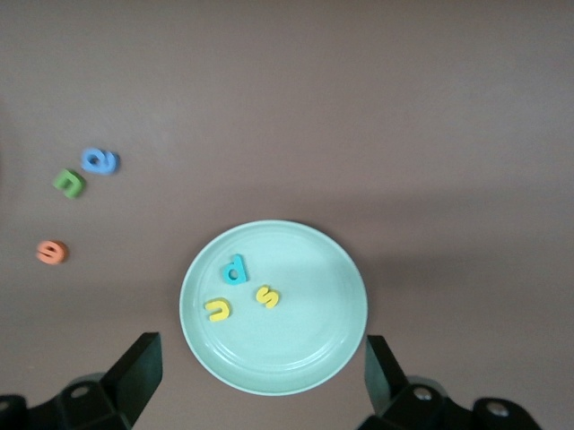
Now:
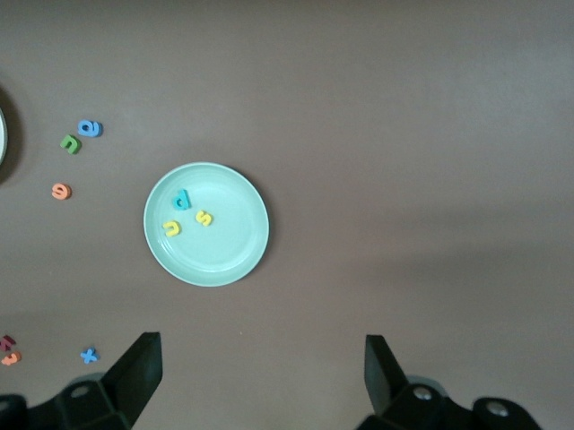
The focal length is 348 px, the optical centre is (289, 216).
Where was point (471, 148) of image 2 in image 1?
out of view
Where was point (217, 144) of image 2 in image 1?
[291, 190]
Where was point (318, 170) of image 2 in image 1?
[436, 231]
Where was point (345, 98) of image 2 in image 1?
[482, 130]
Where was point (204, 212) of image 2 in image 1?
[269, 289]
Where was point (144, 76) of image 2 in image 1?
[187, 87]
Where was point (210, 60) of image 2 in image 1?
[287, 67]
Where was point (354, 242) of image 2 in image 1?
[479, 331]
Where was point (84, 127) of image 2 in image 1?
[92, 160]
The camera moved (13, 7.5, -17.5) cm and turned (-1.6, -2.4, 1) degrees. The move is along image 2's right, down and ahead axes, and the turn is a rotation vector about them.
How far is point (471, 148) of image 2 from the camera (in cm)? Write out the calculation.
Match in image 1: out of view, so can't triangulate
Estimated depth ~ 52.9 cm
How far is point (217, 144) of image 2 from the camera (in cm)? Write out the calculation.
Match in image 1: (291, 190)
Lens distortion: small
With the camera's turn undone = (291, 190) rotated by (1.6, 2.4, -1) degrees = (305, 180)
Parallax in x = 305 - 217 = 88 px
Pixels from centre = 305 - 289 = 16 px
Depth = (focal length * move right - pixels from centre * move ahead) / parallax = (348 * 13 - 16 * (-17.5)) / 88 = (4524 - (-280)) / 88 = 4804 / 88 = 54.6 cm
